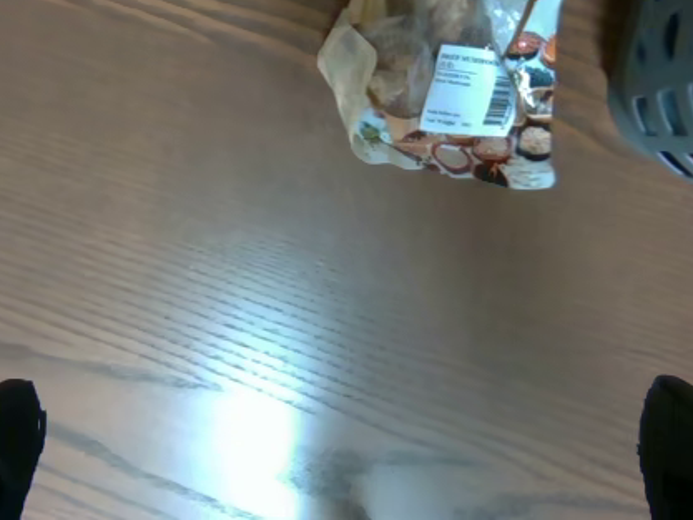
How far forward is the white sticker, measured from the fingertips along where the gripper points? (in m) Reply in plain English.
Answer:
The white sticker lies ahead of the gripper tips, along the gripper axis, by 0.183 meters.
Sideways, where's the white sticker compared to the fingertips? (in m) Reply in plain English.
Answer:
Measured sideways from the fingers, the position of the white sticker is 0.081 meters to the right.
